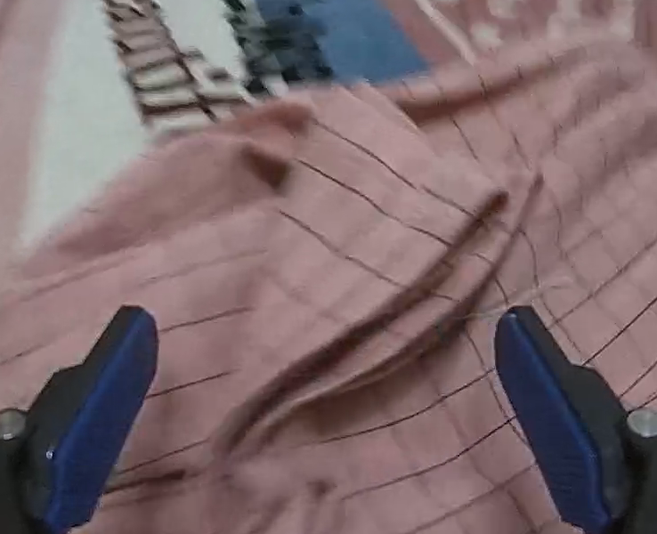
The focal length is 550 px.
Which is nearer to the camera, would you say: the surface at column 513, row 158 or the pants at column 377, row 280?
The pants at column 377, row 280
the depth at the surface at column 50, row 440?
2.8 inches
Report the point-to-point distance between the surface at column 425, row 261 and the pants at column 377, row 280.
0.6 inches
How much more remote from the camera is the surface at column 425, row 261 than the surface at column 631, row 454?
3.1 inches
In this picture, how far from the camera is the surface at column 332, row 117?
7.1 inches
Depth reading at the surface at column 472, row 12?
12.5 inches
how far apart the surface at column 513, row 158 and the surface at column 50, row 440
6.5 inches
